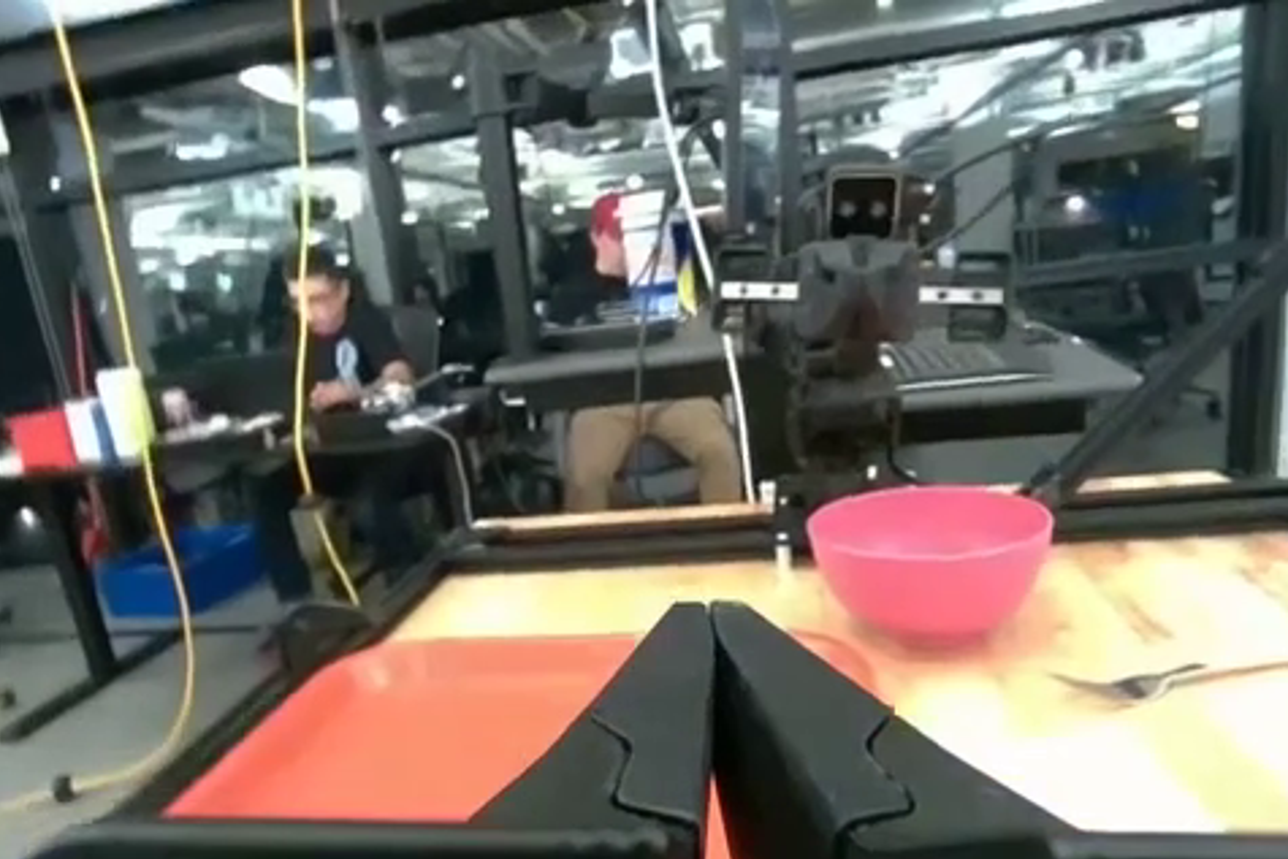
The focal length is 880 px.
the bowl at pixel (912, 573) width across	13.2 cm
